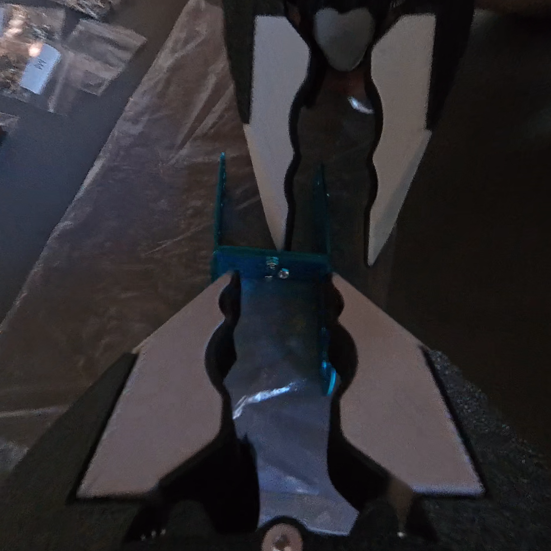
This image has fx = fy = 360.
Operator: Work out how far the spot at pixel (523,97) is from the camera's viewpoint. Give it in cm.
Robot: Estimated at 29.1 centimetres.
Operator: If you measured straight from the spot at pixel (458,268) to the spot at pixel (65,460) with a ruler, what would you get? Give it in cm.
Robot: Just about 21.5 centimetres.
Operator: What is the depth value of the spot at pixel (65,460)? Give it in cm.
Robot: It's about 6.5 centimetres away.
Operator: How far off is the spot at pixel (123,403) from whoever took this picture? Give it in cm.
Robot: Roughly 7.7 centimetres.
